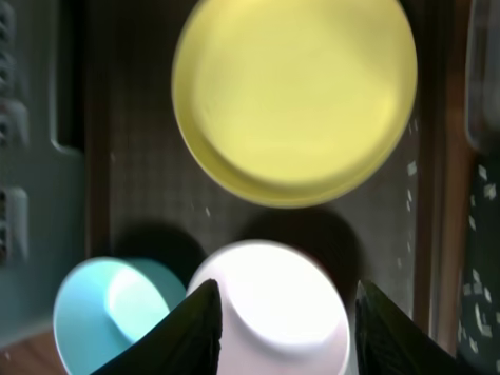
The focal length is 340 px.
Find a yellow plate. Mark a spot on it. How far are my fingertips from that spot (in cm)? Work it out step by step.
Where the fingertips would meet: at (283, 309), depth ≈ 9.5 cm
Yellow plate: at (294, 70), depth ≈ 26.7 cm
Ahead = object depth - fingertip depth = 26.7 - 9.5 = 17.2 cm
Right of the fingertips ≈ 0.9 cm
Down from the fingertips ≈ -12.4 cm
Distance = sqrt(ahead^2 + right^2 + down^2) = sqrt(17.2^2 + 0.9^2 + (-12.4)^2) = 21.2 cm
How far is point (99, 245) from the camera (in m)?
0.33
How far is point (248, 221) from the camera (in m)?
0.28
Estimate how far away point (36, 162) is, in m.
0.29
